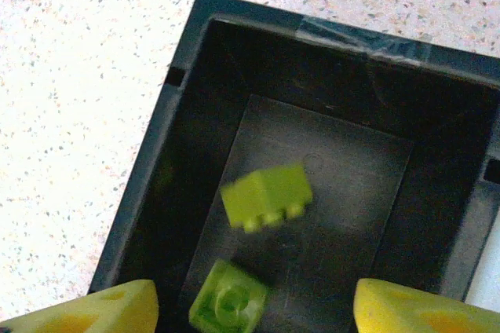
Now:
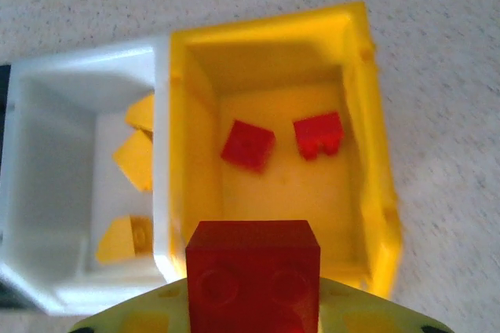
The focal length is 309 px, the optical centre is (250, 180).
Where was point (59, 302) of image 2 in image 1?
out of view
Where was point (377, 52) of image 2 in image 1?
out of view
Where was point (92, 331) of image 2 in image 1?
on the gripper
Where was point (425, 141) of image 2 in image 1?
out of view
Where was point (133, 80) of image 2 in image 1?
out of view
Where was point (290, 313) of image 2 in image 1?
moved
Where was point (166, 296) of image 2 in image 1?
on the gripper
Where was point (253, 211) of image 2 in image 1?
out of view
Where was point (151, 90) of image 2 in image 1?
out of view
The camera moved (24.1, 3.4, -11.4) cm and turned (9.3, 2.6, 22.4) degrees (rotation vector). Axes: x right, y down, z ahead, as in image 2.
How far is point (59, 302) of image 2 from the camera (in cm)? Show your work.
Match in image 1: out of view, so can't triangulate
Depth ≈ 22.1 cm
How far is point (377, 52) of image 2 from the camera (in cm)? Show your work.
Match in image 1: out of view, so can't triangulate
Depth ≈ 24.7 cm
